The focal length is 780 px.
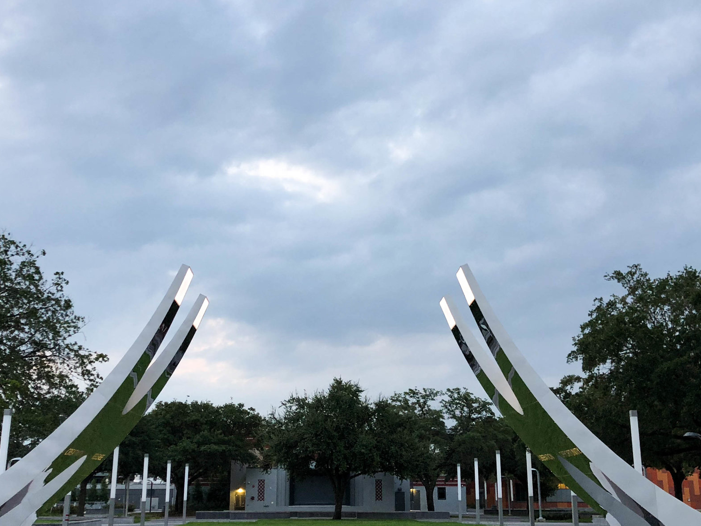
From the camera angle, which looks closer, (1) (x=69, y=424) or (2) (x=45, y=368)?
(1) (x=69, y=424)

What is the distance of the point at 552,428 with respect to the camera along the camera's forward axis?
11618 millimetres

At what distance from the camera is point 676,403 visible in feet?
94.9

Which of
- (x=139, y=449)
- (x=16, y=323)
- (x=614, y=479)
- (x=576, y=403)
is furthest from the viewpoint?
(x=139, y=449)

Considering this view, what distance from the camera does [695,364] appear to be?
28.6m

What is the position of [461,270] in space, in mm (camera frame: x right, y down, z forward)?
(1799, 112, 12644)

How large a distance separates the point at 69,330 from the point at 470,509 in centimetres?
3805

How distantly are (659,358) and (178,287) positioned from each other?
2094 cm

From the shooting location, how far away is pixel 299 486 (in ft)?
179

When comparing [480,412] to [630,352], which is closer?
[630,352]

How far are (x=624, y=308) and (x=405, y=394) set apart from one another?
100ft

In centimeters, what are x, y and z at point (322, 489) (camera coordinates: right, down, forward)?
(-198, 1562, 5448)

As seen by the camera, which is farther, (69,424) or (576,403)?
(576,403)

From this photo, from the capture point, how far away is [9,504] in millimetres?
11196

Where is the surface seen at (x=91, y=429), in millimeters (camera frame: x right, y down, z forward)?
(-3830, 2447, 11516)

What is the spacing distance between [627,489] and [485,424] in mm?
45508

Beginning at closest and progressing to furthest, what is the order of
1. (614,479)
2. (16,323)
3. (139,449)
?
(614,479), (16,323), (139,449)

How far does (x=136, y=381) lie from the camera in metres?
12.4

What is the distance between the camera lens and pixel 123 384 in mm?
11863

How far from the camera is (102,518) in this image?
136 ft

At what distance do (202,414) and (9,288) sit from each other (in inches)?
1171

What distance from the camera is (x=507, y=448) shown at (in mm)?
53880

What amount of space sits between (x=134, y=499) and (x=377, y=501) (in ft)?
82.8
